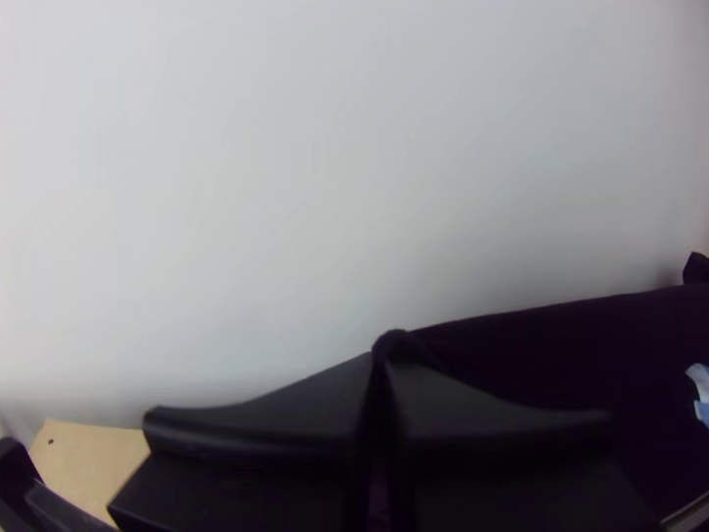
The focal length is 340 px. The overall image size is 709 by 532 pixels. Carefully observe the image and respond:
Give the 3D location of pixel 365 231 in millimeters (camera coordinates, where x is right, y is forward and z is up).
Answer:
(10, 301, 31)

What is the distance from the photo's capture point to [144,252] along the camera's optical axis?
0.274 metres

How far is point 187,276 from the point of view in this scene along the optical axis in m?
0.287

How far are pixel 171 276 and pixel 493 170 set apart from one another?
322mm

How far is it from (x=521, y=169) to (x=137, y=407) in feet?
1.659

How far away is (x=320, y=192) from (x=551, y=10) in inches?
13.00

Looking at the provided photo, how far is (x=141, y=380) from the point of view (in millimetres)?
313

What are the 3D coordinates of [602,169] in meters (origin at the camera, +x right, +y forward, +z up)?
(0.298, 0.321, 0.120)

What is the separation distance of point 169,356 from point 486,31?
0.455 m

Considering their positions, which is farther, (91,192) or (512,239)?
(512,239)

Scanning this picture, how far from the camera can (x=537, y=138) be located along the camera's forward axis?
0.971 ft

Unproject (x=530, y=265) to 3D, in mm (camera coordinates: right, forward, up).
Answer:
(195, 343, 1)

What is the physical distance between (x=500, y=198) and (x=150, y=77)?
352 millimetres

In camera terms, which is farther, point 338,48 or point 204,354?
point 204,354

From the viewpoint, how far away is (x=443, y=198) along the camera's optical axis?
302mm

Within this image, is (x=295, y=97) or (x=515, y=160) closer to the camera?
(x=295, y=97)

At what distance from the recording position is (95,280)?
27.2 cm

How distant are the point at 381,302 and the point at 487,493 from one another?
0.955ft

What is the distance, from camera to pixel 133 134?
9.41 inches

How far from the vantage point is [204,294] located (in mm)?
295

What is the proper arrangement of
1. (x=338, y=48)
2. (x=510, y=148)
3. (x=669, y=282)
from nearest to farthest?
1. (x=338, y=48)
2. (x=510, y=148)
3. (x=669, y=282)

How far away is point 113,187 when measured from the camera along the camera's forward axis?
250 mm

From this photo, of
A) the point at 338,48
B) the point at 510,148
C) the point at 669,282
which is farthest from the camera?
the point at 669,282
